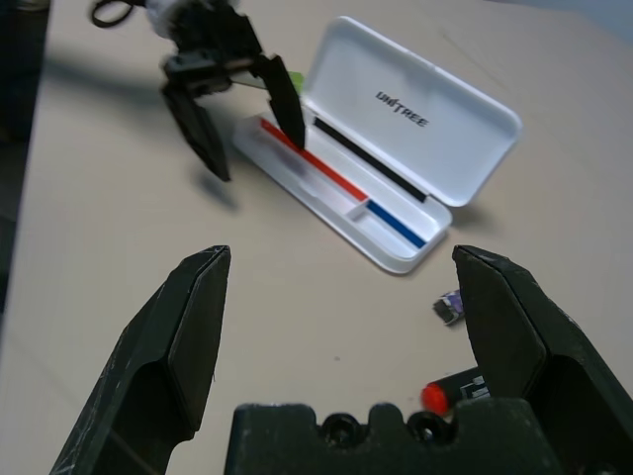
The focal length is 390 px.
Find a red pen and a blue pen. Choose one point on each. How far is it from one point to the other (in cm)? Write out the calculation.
Red pen: pixel (311, 162), depth ≈ 34.2 cm
Blue pen: pixel (396, 223), depth ≈ 32.2 cm
Difference in the image plane ≈ 8.8 cm
Depth difference = 34.2 - 32.2 = 2.0 cm
Straight-line distance = sqrt(difference in the image plane^2 + depth difference^2) = sqrt(8.8^2 + 2.0^2) = 9.0 cm
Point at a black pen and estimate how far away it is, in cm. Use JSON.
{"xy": [371, 158], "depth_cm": 34.0}
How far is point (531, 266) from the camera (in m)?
0.339
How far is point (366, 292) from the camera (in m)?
0.279
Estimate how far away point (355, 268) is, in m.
0.290
